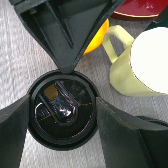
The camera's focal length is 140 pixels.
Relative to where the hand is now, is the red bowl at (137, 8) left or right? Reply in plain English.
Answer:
To line up with the red bowl at (137, 8), the gripper must shift right.
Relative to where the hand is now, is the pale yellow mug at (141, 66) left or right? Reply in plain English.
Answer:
To line up with the pale yellow mug at (141, 66), the gripper must shift right.
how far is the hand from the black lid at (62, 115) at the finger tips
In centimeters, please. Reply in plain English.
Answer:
The separation between the fingertips and the black lid at (62, 115) measures 1.7 centimeters.
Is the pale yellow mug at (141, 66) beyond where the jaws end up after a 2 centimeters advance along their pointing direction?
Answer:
yes
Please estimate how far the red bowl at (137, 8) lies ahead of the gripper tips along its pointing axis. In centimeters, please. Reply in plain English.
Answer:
In the gripper's forward direction, the gap from the tips to the red bowl at (137, 8) measures 22.9 centimeters.
